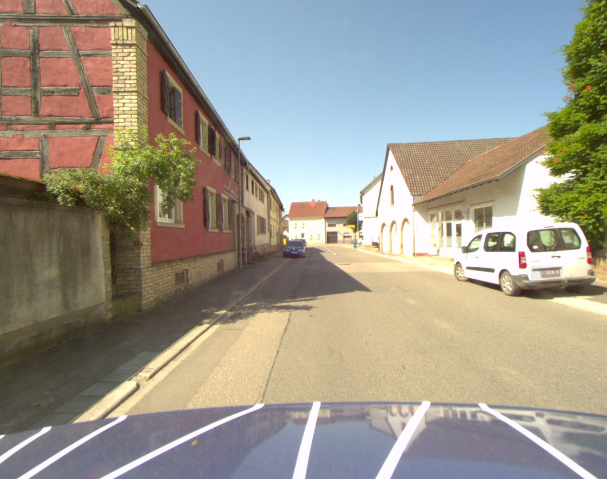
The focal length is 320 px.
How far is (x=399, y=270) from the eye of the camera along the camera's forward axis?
15097 mm

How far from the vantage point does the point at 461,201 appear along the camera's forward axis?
18.4 m

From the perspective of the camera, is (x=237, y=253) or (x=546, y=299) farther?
(x=237, y=253)

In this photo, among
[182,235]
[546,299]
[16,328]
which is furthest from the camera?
[182,235]

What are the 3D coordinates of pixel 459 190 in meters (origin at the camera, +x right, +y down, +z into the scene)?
(8.02, -2.50, 16.23)

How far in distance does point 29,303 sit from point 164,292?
3.65m

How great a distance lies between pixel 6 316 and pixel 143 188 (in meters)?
3.59

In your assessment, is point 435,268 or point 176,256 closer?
point 176,256

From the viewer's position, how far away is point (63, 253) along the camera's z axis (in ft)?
16.4

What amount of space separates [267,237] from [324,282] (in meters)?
19.7

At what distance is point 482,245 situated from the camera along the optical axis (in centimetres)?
897

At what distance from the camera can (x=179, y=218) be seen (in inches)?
366

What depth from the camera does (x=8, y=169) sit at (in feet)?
22.6

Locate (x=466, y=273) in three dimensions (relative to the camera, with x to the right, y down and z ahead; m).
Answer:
(5.17, 1.07, 10.03)

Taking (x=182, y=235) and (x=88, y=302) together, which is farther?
(x=182, y=235)

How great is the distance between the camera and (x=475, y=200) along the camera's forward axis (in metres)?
16.9

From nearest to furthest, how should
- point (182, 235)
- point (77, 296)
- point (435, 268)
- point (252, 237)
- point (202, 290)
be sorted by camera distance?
point (77, 296) < point (182, 235) < point (202, 290) < point (435, 268) < point (252, 237)

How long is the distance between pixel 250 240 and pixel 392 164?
15.0 meters

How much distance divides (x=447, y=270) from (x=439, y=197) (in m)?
6.16

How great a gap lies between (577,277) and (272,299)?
741 centimetres

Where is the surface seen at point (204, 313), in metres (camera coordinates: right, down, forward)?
(-2.23, 1.66, 7.37)

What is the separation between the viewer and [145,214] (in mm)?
7159

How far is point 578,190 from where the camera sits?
878 cm
